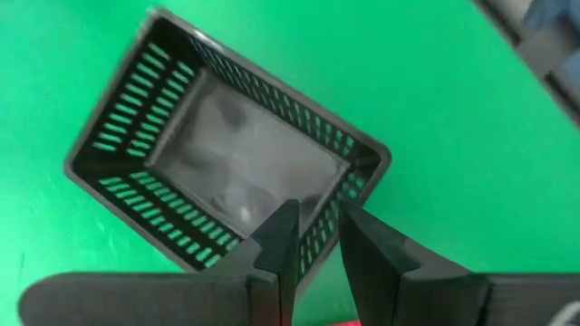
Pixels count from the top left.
### Point (368, 253) and point (17, 174): how much farther off is the second one (inches)?
The range offset of point (17, 174) beyond point (368, 253) is 7 in.

### Work out whether point (369, 221) or point (125, 68) is the more distant one.
Of point (369, 221) and point (125, 68), the one sitting further away is point (125, 68).

### Is point (213, 270) farther from the camera than point (1, 188), or is it the other way around?
Between point (213, 270) and point (1, 188), the greater distance from the camera belongs to point (1, 188).

### distance from camera to point (61, 62) (inches)?
The z-distance from the camera to point (61, 62) is 9 in.

